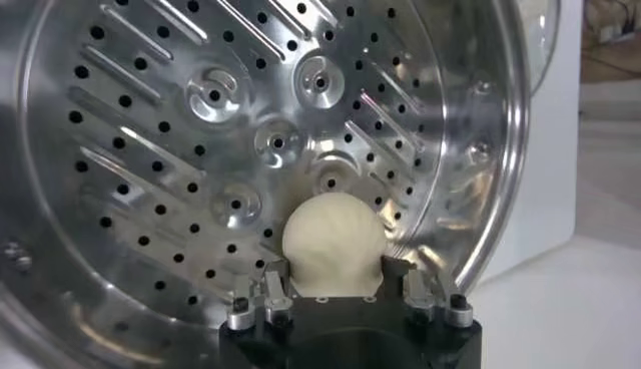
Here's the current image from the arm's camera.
Input: what is distance between pixel x=475, y=149 and the perforated tray located at x=201, y=140
Measure in millimeters. A rough figure will do.
Output: 195 millimetres.
Input: Where in the image do you see a bun, and how far from the camera (in millimeters)?
Output: x=334, y=244, 220 millimetres
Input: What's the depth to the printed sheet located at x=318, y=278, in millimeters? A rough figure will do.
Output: No printed sheet in view.
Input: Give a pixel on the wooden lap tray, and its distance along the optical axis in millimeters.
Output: No wooden lap tray visible.
